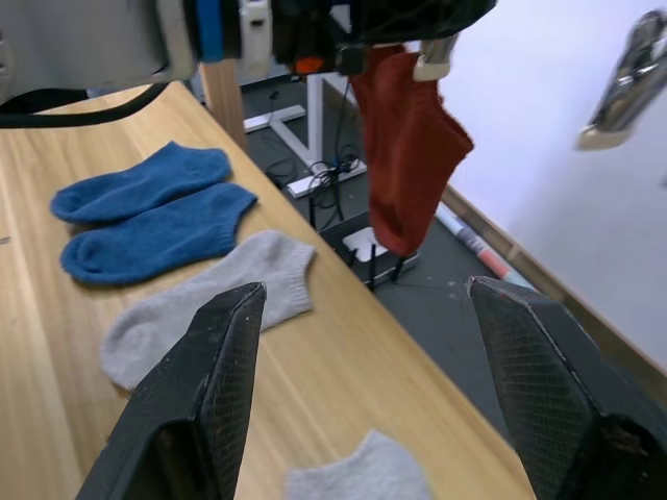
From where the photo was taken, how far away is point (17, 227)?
0.400 m

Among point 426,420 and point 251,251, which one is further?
point 251,251

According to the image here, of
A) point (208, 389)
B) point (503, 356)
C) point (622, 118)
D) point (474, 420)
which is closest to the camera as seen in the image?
point (208, 389)

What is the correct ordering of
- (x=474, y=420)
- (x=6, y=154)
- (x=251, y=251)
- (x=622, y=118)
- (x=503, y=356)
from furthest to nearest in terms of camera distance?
(x=6, y=154) → (x=251, y=251) → (x=474, y=420) → (x=622, y=118) → (x=503, y=356)

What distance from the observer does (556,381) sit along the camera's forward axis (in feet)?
0.216

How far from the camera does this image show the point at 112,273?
355 millimetres

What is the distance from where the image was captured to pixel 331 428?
278 mm

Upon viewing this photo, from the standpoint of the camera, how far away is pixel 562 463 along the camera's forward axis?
6.5 centimetres

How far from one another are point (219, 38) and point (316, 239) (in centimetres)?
23.7

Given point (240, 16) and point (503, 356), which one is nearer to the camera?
point (503, 356)

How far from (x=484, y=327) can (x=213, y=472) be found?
70 mm

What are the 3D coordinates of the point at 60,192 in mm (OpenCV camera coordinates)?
(-275, -57, 401)

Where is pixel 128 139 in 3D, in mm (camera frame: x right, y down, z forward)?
(-261, -139, 507)

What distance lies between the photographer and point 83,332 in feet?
1.058

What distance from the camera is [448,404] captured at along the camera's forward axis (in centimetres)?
29.2

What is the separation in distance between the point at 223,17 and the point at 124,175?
13.48 inches

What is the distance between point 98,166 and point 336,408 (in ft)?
1.291

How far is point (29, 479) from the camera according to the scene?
0.255m

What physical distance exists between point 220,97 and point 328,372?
41.9cm

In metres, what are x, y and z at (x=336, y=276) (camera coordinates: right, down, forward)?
(0.000, 0.025, 0.366)

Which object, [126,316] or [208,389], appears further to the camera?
[126,316]

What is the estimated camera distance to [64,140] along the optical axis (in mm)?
503

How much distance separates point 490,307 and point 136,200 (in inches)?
15.85
